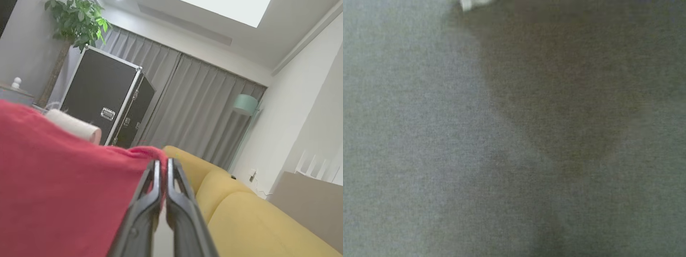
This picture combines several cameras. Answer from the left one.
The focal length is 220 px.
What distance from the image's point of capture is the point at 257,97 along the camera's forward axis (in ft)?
11.276

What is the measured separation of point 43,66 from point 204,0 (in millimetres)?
2284

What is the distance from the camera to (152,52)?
11.934 ft

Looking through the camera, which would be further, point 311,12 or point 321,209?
point 311,12

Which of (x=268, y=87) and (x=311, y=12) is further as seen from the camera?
(x=268, y=87)

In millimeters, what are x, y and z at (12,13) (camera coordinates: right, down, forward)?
(-1714, -1245, 2368)

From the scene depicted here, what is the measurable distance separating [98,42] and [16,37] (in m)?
1.160

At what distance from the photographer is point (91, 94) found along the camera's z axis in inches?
96.32

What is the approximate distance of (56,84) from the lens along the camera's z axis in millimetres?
3256

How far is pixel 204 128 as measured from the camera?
3439 millimetres

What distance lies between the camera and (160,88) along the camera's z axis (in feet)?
11.663

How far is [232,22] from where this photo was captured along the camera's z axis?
2849 millimetres

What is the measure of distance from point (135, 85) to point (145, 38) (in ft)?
5.119

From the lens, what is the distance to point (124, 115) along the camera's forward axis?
2493 millimetres

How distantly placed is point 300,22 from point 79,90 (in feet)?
7.875

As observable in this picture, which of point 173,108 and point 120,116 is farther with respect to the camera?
point 173,108

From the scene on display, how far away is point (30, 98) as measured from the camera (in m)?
2.603

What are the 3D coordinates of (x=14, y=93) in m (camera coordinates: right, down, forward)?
(-1.726, -0.388, 2.369)

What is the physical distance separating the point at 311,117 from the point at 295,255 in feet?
4.050

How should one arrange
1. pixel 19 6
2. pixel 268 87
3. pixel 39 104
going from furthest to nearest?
pixel 268 87 > pixel 39 104 > pixel 19 6

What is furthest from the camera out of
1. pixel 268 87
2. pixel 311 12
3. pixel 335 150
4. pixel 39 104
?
pixel 268 87

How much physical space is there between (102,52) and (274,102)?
78.64 inches

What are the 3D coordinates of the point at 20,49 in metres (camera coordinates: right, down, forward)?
(-1.808, -0.954, 2.617)
